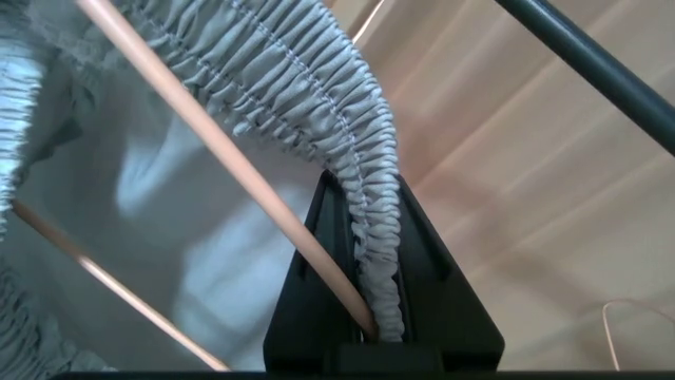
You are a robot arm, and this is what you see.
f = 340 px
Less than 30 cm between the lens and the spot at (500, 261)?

no

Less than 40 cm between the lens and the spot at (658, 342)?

no

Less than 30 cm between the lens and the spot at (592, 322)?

no

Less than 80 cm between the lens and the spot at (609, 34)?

yes

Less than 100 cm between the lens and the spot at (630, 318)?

yes

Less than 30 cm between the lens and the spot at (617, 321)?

no

